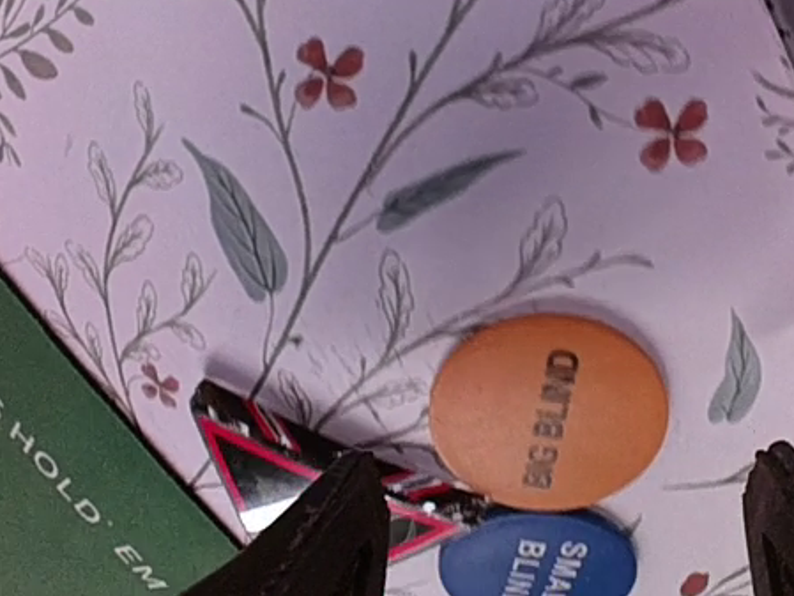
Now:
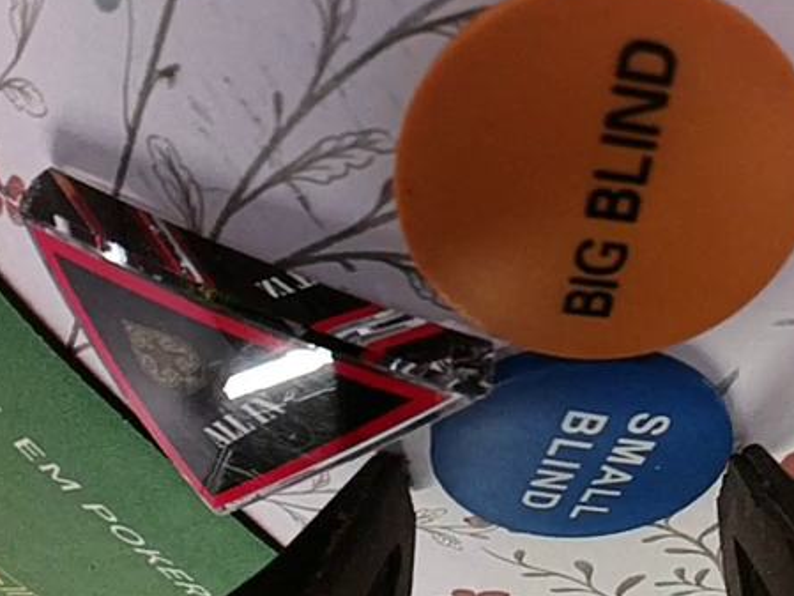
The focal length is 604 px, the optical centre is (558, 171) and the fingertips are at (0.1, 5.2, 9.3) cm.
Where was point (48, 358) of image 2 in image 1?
[173, 491]
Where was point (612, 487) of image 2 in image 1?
[559, 592]
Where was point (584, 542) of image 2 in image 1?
out of view
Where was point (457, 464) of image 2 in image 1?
[455, 573]
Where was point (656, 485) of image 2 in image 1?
[590, 592]
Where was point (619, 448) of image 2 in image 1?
[558, 565]
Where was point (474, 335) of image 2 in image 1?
[472, 492]
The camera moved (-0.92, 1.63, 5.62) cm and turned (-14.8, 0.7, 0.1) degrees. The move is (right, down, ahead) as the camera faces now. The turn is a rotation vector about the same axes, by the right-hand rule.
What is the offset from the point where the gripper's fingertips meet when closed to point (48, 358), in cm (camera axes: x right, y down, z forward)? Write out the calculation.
Same point in image 1: (173, 491)
Lens distortion: too large to triangulate
Depth ≈ 7.8 cm
Right of the camera ≈ -9.2 cm
Down from the camera ≈ 3.4 cm
Offset = (right, down, depth) − fingertips = (-9.2, 3.4, 7.8) − (0.1, 5.2, 9.3) = (-9.3, -1.8, -1.5) cm
Between the fingers? no
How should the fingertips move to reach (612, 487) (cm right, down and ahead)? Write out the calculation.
Same point in image 1: (559, 592)
Lens distortion: too large to triangulate
Depth ≈ 8.9 cm
Right of the camera ≈ 0.9 cm
Down from the camera ≈ 5.1 cm
Offset = (right, down, depth) − fingertips = (0.9, 5.1, 8.9) − (0.1, 5.2, 9.3) = (0.8, -0.1, -0.4) cm
Between the fingers? yes
